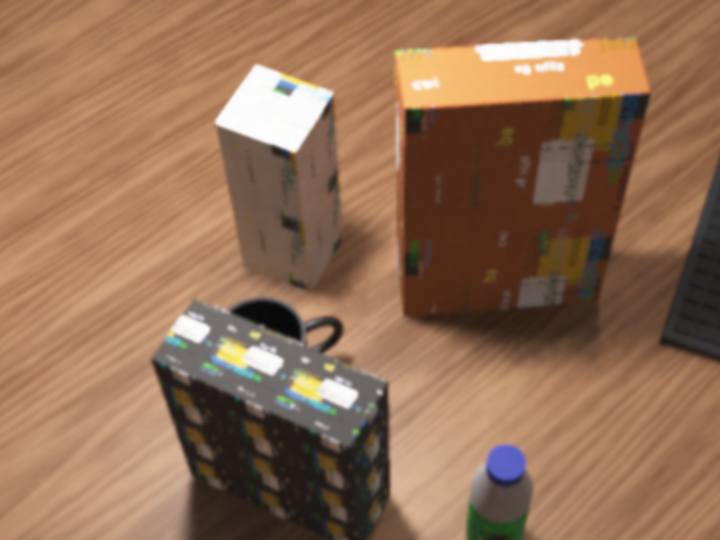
### At what distance from the camera does the point at 637,169 appear? Give it in cm. A rough figure will do. Reply in plain English.
The point at 637,169 sits 124 cm from the camera.

### From the box near 278,423, how far is the bottle near 498,505? Give it in cm. A rough figure will do. Reply in plain English.
The direct distance between the box near 278,423 and the bottle near 498,505 works out to 18 cm.

### Depth reading at the box near 278,423? Give it in cm. A rough figure will do. Reply in plain English.
The image puts the box near 278,423 at a depth of 87 cm.

### For this image, determine the depth of the point at 475,535. Give it in cm. A rough figure will do. Reply in plain English.
The estimated depth of the point at 475,535 from the camera is 97 cm.

### Does the bottle near 498,505 fall at a range of less than 37 cm from the camera? Return a boolean.
false

### Need depth of the point at 520,278 from the camera. Give it in cm. A rough figure will do. Reply in plain English.
In this image, the depth of the point at 520,278 is roughly 111 cm.

